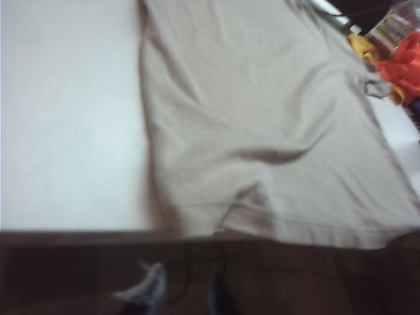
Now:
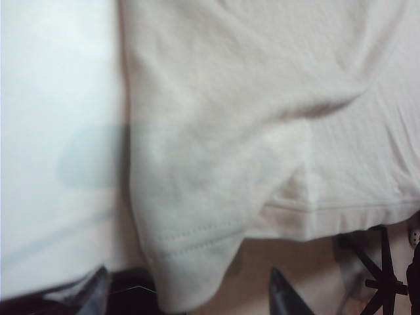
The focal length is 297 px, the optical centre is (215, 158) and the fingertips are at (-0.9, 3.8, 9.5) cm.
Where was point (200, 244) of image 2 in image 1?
[196, 205]
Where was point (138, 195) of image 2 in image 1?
[159, 181]
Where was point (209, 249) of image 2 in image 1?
[201, 208]
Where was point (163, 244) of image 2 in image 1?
[175, 202]
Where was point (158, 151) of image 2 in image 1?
[169, 162]
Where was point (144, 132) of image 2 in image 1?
[161, 153]
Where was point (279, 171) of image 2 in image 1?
[244, 181]
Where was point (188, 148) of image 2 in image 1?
[186, 162]
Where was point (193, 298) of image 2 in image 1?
[194, 230]
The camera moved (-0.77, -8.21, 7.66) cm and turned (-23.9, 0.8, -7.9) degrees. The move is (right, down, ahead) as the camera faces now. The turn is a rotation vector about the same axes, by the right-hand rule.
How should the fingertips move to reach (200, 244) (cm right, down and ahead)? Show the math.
Same point in image 1: (196, 205)
Lens distortion: small
Corrected for the turn = (196, 205) rotated by (23.9, -0.8, 7.9) degrees = (194, 76)
Disparity in y = 76 - 244 = -168 px
Pixels from centre = 76 - 158 = -82 px
Depth = (focal length · move down - pixels from centre · move ahead) / disparity = (297 · (-8.21) - (-82) · 7.66) / (-168) = (-2438.37 - (-628.12)) / (-168) = -1810.25 / (-168) = 10.8 cm
Right of the camera = (x - centre x) · depth / focal length = (200 - 215) · 10.8 / 297 = -0.5 cm
Down from the camera = (y - centre y) · depth / focal length = (244 - 158) · 10.8 / 297 = 3.1 cm
Offset = (right, down, depth) - fingertips = (-0.5, 3.1, 10.8) - (-0.9, 3.8, 9.5) = (0.4, -0.7, 1.3) cm
Between the fingers? maybe
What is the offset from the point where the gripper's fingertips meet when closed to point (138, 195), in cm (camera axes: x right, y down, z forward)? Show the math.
Same point in image 1: (159, 181)
Lens distortion: small
Corrected for the turn = (159, 181) rotated by (23.9, -0.8, 7.9) degrees = (157, 44)
Disparity in y = 44 - 195 = -151 px
Pixels from centre = 44 - 158 = -114 px
Depth = (focal length · move down - pixels from centre · move ahead) / disparity = (297 · (-8.21) - (-114) · 7.66) / (-151) = (-2438.37 - (-873.24)) / (-151) = -1565.13 / (-151) = 10.4 cm
Right of the camera = (x - centre x) · depth / focal length = (138 - 215) · 10.4 / 297 = -2.7 cm
Down from the camera = (y - centre y) · depth / focal length = (195 - 158) · 10.4 / 297 = 1.3 cm
Offset = (right, down, depth) - fingertips = (-2.7, 1.3, 10.4) - (-0.9, 3.8, 9.5) = (-1.8, -2.5, 0.9) cm
Between the fingers? no
